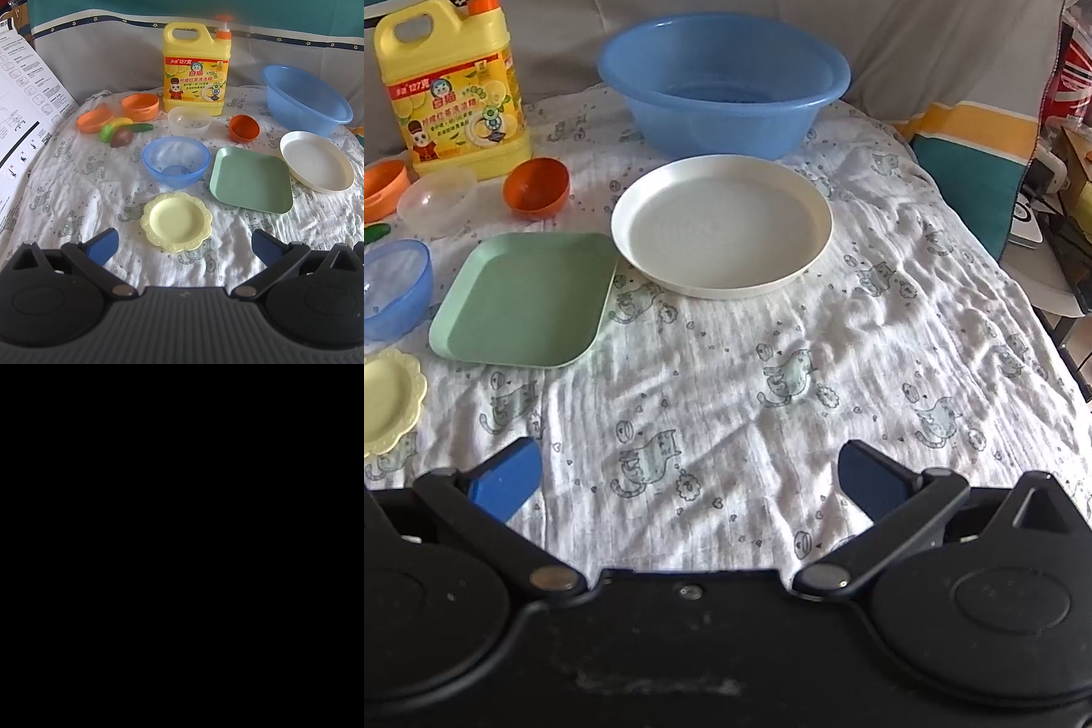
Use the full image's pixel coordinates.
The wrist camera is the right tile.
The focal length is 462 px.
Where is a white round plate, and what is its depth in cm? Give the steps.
Position in the image: (721, 226)
Opposite edges: (609, 227), (834, 227)
Span in pixels = 834 - 609 = 225 px
Physical span: about 19.2 cm
Depth = focal length * physical span / span in pixels = 462 * 19.2 / 225 = 39.4 cm
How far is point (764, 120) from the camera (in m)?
0.395
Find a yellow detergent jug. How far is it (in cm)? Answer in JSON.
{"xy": [454, 89], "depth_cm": 39.3}
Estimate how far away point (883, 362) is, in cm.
30.1
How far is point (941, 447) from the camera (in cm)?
25.9
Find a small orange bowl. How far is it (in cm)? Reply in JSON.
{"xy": [536, 187], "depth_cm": 43.0}
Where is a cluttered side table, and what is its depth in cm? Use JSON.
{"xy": [1046, 268], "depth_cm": 43.1}
